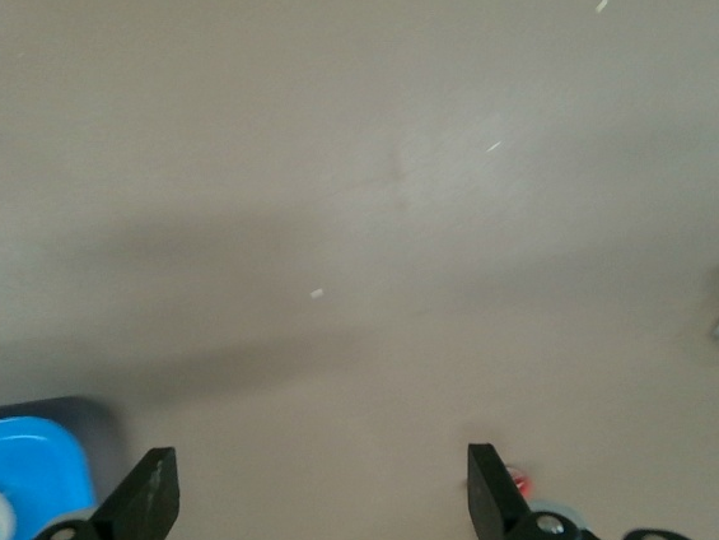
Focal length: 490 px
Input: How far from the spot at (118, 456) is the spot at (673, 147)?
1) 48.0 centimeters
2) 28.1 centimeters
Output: 1)
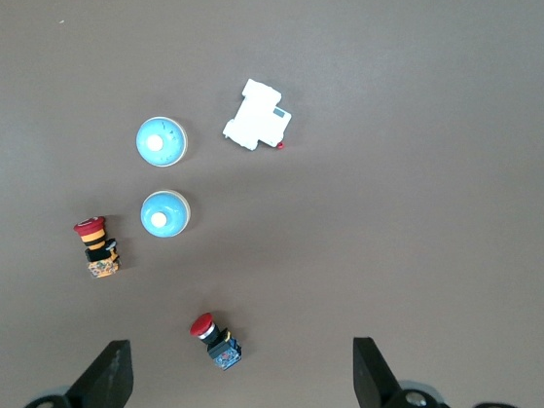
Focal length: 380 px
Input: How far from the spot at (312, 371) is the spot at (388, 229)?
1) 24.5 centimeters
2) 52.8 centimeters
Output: 1)
